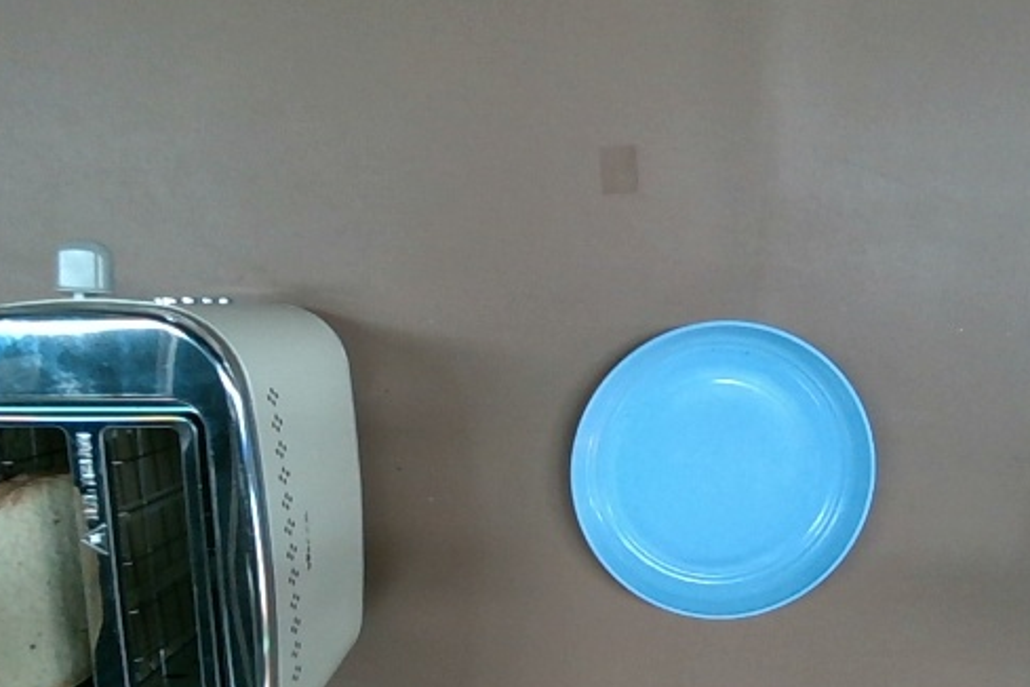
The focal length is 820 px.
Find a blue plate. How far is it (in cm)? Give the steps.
Position in the image: (723, 468)
Edge pixels: (569, 469), (877, 469)
Apparent size = 877 - 569 = 308 px
True size ≈ 20.2 cm
Depth = focal length × true size / apparent size = 820 × 20.2 / 308 = 53.8 cm
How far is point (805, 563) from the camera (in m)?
0.552
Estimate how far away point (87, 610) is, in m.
0.381
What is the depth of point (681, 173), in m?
0.521
